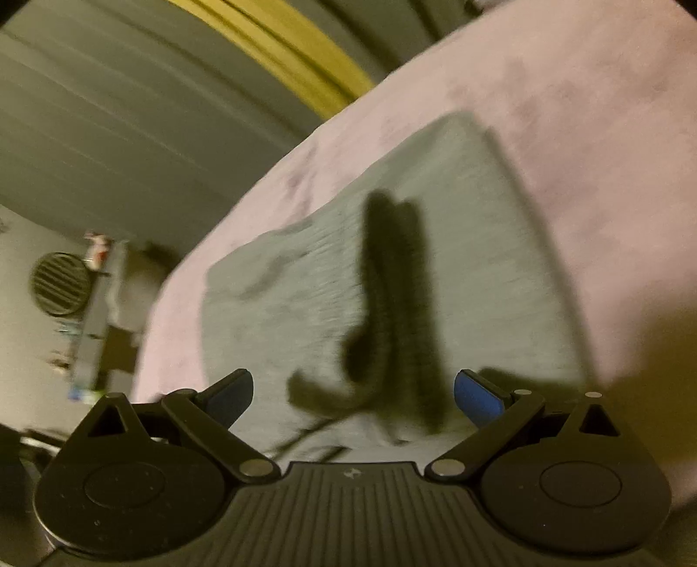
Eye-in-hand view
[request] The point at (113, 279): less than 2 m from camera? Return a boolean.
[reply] True
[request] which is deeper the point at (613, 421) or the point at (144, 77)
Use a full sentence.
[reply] Checking the point at (613, 421) against the point at (144, 77), the farther from the camera turns out to be the point at (144, 77).
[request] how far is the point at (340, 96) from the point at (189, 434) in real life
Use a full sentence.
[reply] As the crow flies, the point at (189, 434) to the point at (340, 96) is 1.156 m.
